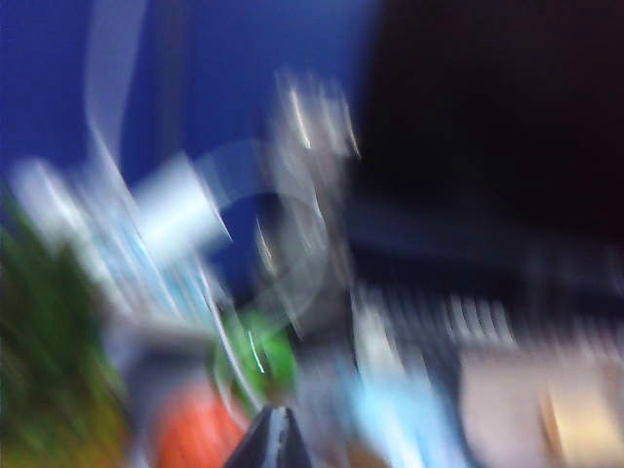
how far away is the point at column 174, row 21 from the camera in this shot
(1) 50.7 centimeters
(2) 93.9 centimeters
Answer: (1)
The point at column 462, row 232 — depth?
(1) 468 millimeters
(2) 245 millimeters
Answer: (1)
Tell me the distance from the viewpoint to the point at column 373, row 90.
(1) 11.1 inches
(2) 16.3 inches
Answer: (2)
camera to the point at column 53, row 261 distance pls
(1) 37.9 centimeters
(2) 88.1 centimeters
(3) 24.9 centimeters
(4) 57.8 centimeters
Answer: (3)
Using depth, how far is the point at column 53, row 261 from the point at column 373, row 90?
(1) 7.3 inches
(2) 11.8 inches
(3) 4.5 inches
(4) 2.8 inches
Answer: (2)
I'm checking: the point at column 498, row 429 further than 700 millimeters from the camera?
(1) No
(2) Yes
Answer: (1)
